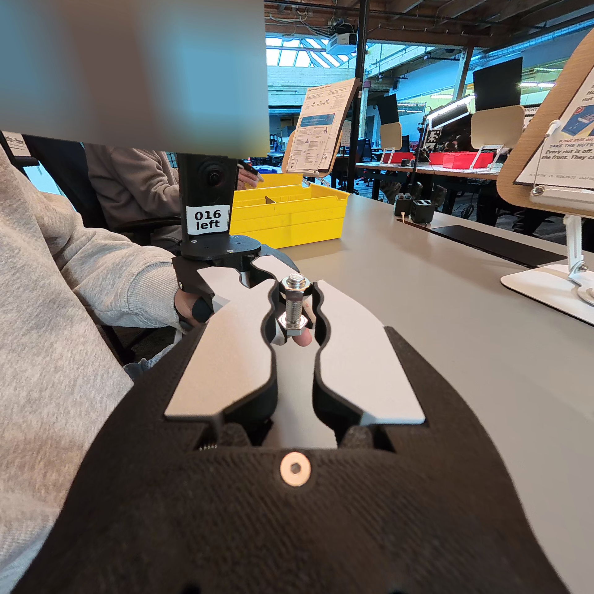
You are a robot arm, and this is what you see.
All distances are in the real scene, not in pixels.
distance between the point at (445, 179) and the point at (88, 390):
244 centimeters.
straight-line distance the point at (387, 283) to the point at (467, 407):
37 centimeters.
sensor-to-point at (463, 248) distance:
53 centimeters.
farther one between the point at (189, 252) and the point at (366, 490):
The point at (189, 252).
